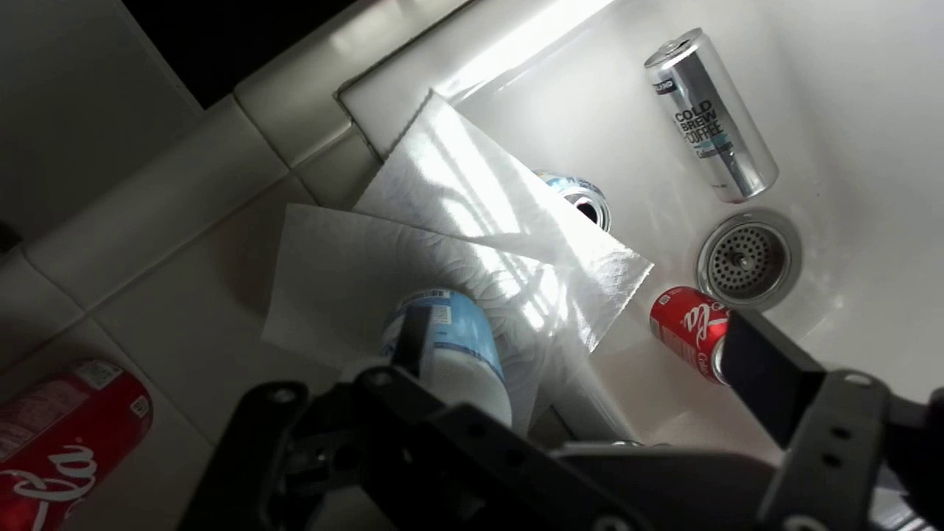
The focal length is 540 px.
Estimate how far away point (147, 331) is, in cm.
33.1
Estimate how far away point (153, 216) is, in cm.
31.2
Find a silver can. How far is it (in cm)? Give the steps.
Location: (711, 118)
Edge pixels: (668, 42), (750, 198)
Size in the image = √((750 - 668)² + (198 - 42)²) = 176 px
Real size ≈ 16.5 cm
Distance from the camera = focal length · real size / size in the image = 540 · 16.5 / 176 = 50.6 cm
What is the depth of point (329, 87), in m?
0.30
